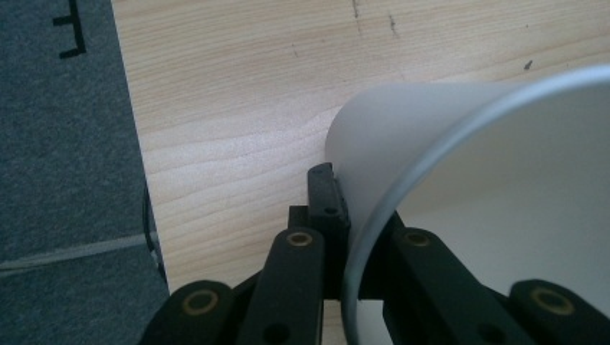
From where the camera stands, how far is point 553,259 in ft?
0.417

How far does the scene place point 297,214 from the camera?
0.304 ft

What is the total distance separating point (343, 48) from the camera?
0.196m

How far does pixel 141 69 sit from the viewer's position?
0.640 feet

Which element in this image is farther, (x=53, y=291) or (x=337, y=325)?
(x=53, y=291)

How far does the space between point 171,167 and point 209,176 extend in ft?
0.078

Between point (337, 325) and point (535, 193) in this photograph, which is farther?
point (337, 325)

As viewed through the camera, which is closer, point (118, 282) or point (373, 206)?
point (373, 206)

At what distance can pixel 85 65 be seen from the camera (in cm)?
85.4

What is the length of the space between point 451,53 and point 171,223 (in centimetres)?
20.2

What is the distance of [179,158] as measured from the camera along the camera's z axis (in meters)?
0.190

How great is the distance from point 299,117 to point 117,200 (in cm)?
83.4

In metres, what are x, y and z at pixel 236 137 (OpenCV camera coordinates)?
(-0.042, -0.022, 0.191)

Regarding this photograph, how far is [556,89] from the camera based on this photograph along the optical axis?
2.49 inches

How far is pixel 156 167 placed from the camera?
19.0 centimetres

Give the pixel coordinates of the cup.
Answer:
(462, 189)

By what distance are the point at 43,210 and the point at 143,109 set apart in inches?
35.56

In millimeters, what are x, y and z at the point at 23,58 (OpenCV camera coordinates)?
(-776, -316, 855)
